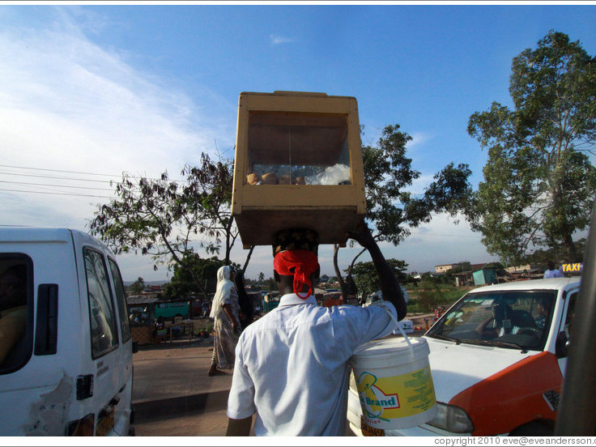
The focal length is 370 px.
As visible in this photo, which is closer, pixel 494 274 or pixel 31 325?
pixel 31 325

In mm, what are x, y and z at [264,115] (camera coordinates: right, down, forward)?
(-173, -554, 1878)

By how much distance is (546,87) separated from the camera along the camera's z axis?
421 inches

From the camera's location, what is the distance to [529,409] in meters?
2.63

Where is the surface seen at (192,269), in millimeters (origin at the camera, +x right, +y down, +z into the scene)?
(-3220, 1387, 11119)

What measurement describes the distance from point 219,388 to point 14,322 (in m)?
4.31

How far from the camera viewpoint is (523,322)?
360cm

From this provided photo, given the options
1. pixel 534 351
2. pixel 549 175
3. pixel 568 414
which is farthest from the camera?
pixel 549 175

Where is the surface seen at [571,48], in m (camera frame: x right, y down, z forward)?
(7.56, -4.84, 10.38)

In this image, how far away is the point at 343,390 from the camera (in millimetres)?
1728

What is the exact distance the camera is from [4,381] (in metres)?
1.81

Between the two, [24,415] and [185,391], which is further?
[185,391]

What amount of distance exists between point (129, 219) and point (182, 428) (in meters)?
7.59

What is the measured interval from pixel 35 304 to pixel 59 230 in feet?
1.40

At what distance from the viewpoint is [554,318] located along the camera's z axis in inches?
129

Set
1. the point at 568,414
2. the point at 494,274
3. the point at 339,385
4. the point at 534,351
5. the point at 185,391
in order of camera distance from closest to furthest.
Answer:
the point at 568,414 → the point at 339,385 → the point at 534,351 → the point at 185,391 → the point at 494,274

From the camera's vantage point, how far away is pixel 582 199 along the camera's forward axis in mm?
9828

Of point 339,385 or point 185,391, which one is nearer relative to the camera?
point 339,385

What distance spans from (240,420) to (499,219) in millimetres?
11509

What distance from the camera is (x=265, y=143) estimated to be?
206 cm

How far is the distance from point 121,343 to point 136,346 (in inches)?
30.5

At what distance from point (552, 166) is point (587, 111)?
157 centimetres

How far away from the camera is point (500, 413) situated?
2583 mm
